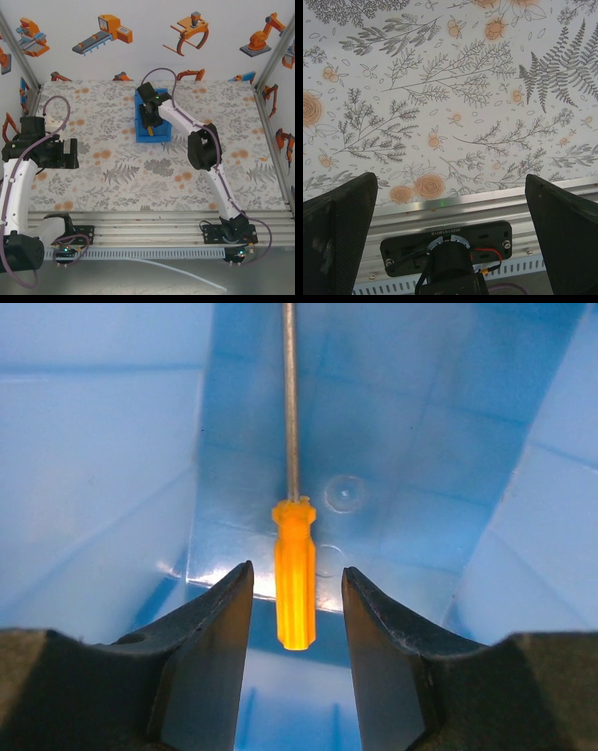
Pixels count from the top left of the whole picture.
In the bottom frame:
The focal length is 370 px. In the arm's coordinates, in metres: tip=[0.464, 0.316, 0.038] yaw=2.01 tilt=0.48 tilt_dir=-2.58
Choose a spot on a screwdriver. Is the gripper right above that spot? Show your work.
Screwdriver: pixel (294, 583)
Going straight down, the gripper lands at: (296, 572)
Error right in the picture ≈ 0.000 m
Error up in the picture ≈ -0.003 m
Picture right, in the arm's axes = (cos(yaw), sin(yaw)) = (cos(2.01), sin(2.01)) = (-0.425, 0.905)
Picture up, in the arm's axes = (-sin(yaw), cos(yaw)) = (-0.905, -0.425)
Move = error right × picture right + error up × picture up = 0.000 × (-0.425, 0.905) + (-0.003) × (-0.905, -0.425) = (0.003, 0.001) m
Goal = tip + move = (0.464, 0.316) + (0.003, 0.001) = (0.467, 0.317) m
Distance to move = √(0.003² + 0.001²) = 0.003 m
Lined up (within 0.02 m)? 0.003 < 0.02, so yes
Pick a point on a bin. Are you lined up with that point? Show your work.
Bin: pixel (93, 443)
Going straight down, the gripper lands at: (296, 572)
Error right in the picture ≈ -0.086 m
Error up in the picture ≈ 0.048 m
Picture right, in the arm's axes = (cos(yaw), sin(yaw)) = (cos(2.01), sin(2.01)) = (-0.425, 0.905)
Picture up, in the arm's axes = (-sin(yaw), cos(yaw)) = (-0.905, -0.425)
Move = error right × picture right + error up × picture up = -0.086 × (-0.425, 0.905) + 0.048 × (-0.905, -0.425) = (-0.007, -0.098) m
Goal = tip + move = (0.464, 0.316) + (-0.007, -0.098) = (0.457, 0.218) m
Distance to move = √((-0.007)² + (-0.098)²) = 0.098 m
Lined up (within 0.02 m)? 0.098 ≥ 0.02, so no
